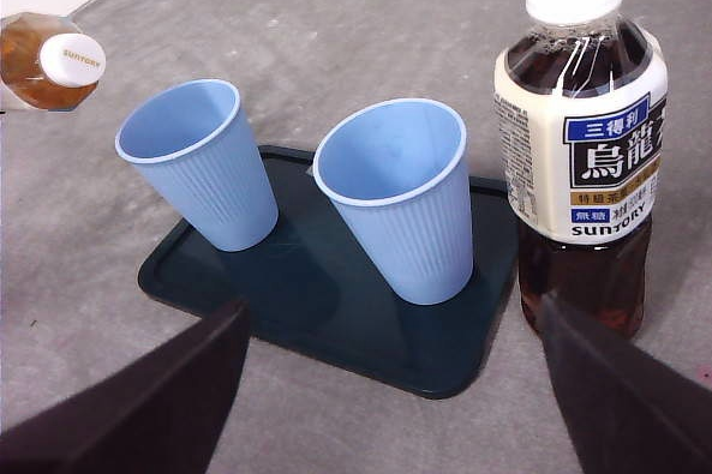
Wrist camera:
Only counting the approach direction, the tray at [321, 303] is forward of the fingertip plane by 195 millimeters.
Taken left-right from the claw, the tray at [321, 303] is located 48 millimeters to the left.
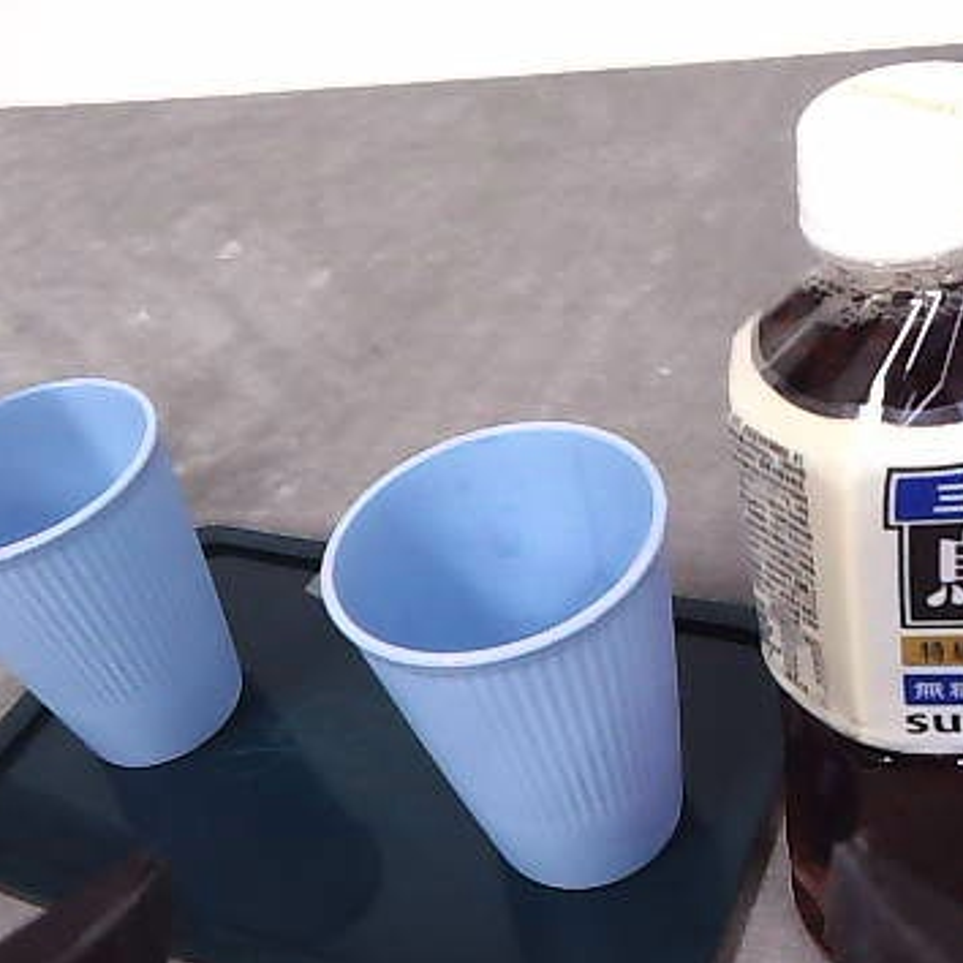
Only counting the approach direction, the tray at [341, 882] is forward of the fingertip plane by 194 millimeters.
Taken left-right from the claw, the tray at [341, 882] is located 45 millimeters to the left.
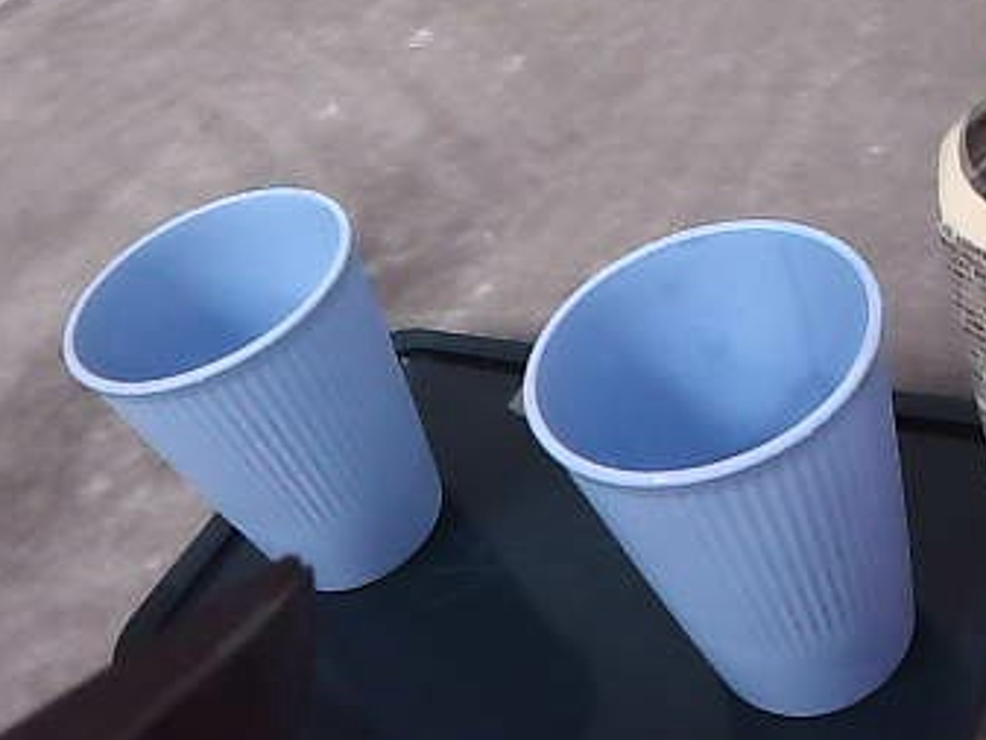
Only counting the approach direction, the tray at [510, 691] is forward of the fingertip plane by 194 millimeters.
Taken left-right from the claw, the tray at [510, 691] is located 44 millimeters to the left.
